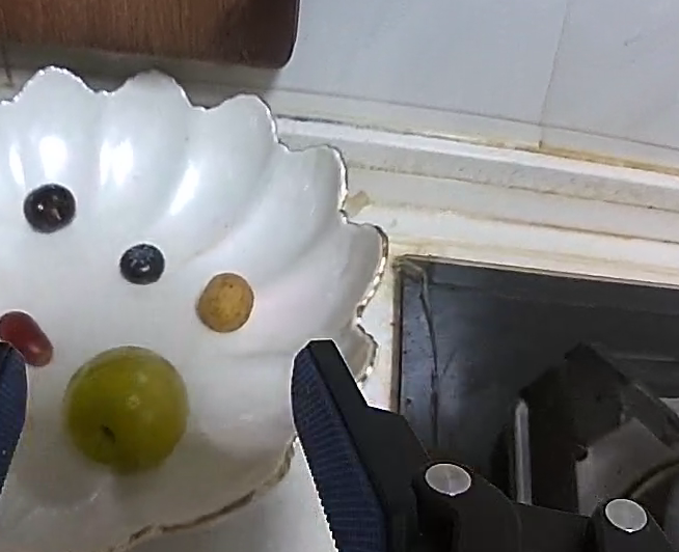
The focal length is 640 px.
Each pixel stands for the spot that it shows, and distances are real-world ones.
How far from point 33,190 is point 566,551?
0.33 metres

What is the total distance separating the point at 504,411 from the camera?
0.30 meters

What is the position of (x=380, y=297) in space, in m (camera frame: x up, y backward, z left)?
(-0.012, -0.344, -0.022)

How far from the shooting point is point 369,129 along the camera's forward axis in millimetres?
380

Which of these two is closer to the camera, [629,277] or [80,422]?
[80,422]

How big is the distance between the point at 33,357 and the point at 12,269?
71mm

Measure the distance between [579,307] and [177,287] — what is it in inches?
8.84

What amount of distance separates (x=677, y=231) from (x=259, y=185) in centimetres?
29.1

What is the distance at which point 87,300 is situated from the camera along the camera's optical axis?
30.4 cm

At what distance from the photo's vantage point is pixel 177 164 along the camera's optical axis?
0.35 meters

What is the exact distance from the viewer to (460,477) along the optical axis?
8.6 cm

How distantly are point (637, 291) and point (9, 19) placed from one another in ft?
1.32

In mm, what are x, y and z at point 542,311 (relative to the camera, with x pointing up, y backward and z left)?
(-22, -347, -115)

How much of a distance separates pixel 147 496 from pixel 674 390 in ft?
0.73

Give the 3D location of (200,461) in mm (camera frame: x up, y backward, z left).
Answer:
(-74, -242, 51)

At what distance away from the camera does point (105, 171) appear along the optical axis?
0.35 m

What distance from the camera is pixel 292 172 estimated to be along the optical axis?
1.067 feet

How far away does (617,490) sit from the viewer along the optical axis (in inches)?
10.51

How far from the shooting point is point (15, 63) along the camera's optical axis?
35.4 cm

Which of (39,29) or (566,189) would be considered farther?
(566,189)

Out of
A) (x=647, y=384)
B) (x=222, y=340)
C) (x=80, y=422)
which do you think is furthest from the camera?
(x=222, y=340)

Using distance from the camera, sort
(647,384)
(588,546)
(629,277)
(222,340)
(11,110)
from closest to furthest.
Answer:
(588,546) < (647,384) < (222,340) < (11,110) < (629,277)
